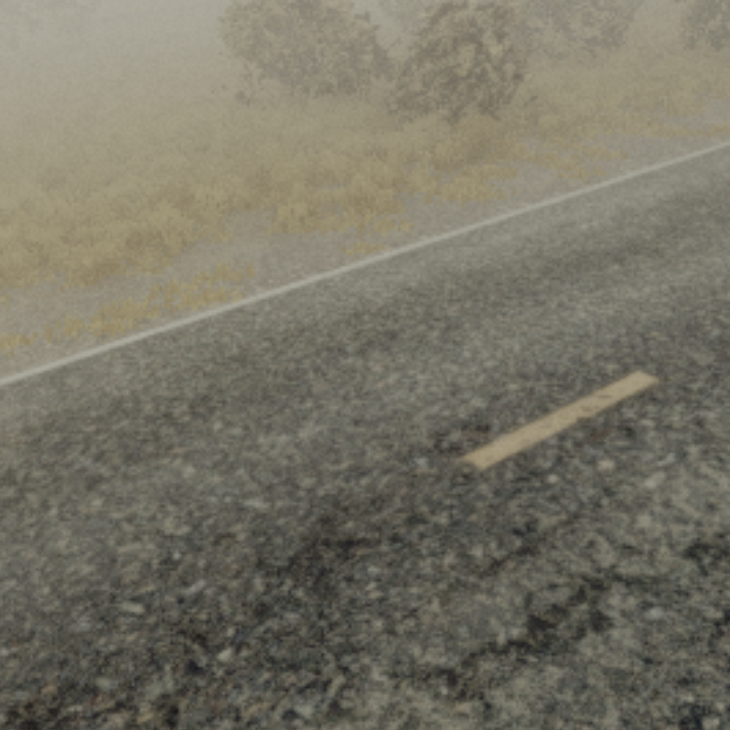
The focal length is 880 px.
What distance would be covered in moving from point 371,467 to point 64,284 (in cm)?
561

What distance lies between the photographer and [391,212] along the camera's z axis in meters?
11.8

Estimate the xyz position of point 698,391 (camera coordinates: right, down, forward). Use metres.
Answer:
(2.25, 0.10, 6.81)

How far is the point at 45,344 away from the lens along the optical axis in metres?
8.60

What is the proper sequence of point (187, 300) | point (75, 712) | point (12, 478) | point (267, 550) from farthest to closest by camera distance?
point (187, 300) → point (12, 478) → point (267, 550) → point (75, 712)

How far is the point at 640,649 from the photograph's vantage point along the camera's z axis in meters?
4.73

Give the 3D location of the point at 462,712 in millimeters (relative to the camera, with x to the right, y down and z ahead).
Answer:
(371, 1458, 4382)

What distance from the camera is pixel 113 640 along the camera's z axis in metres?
4.69

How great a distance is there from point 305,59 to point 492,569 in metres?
15.7

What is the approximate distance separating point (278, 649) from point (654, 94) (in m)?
14.9

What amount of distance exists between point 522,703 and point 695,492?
1.97 meters

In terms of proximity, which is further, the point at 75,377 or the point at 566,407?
the point at 75,377

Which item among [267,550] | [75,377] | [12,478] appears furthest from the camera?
[75,377]

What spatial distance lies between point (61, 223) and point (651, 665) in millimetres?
9707

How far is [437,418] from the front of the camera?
6570 millimetres

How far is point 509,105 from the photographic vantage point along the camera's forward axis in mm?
16270

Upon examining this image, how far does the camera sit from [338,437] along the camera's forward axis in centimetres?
638

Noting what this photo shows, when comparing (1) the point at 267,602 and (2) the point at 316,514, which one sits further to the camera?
(2) the point at 316,514

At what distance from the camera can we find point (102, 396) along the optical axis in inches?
280

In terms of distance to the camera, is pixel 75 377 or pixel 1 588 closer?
pixel 1 588

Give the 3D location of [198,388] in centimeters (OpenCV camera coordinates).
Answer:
(-136, 17, 716)

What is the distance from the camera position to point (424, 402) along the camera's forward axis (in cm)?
679

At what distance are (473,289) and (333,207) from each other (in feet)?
13.6
